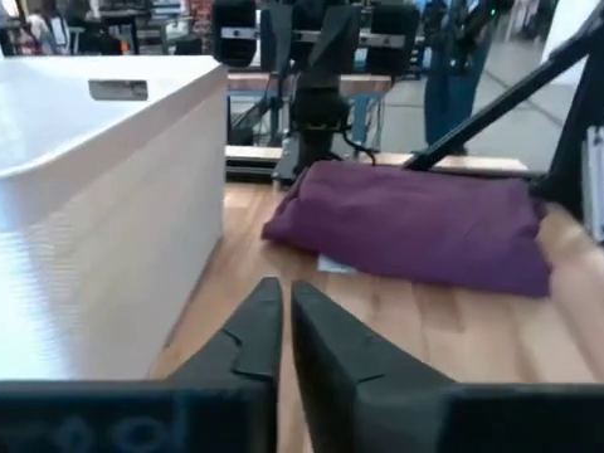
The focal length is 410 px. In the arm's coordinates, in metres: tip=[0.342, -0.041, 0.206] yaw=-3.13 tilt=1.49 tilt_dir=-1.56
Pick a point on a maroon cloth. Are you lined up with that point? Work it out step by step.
Maroon cloth: at (417, 225)
Spot straight below the gripper: below the picture
Gap right in the picture ≈ 0.173 m
Gap up in the picture ≈ 0.324 m
Picture right, in the arm's axes = (cos(yaw), sin(yaw)) = (cos(-3.13), sin(-3.13)) = (-1.000, -0.012)
Picture up, in the arm's axes = (-sin(yaw), cos(yaw)) = (0.012, -1.000)
Move = gap right × picture right + gap up × picture up = 0.173 × (-1.000, -0.012) + 0.324 × (0.012, -1.000) = (-0.169, -0.326) m
Target = tip + move = (0.342, -0.041) + (-0.169, -0.326) = (0.173, -0.367) m
Distance to move = √((-0.169)² + (-0.326)²) = 0.367 m
Lined up (within 0.02 m)? 0.367 ≥ 0.02, so no
